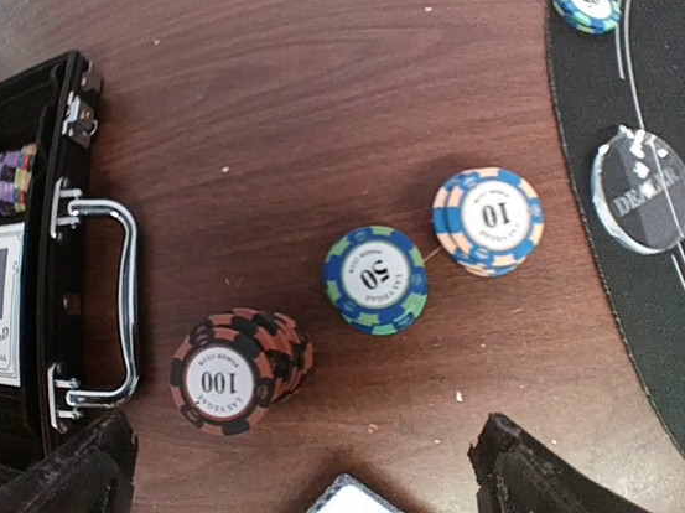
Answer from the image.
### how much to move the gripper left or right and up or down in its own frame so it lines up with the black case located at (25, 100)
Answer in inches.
Left 7 inches; up 3 inches

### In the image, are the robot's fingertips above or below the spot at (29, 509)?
Above

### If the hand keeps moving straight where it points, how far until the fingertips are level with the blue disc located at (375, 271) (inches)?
3 inches

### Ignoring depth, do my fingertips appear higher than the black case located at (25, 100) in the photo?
No

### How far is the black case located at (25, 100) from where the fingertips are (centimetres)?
27 centimetres

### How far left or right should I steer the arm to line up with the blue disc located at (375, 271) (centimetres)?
Right 3 centimetres

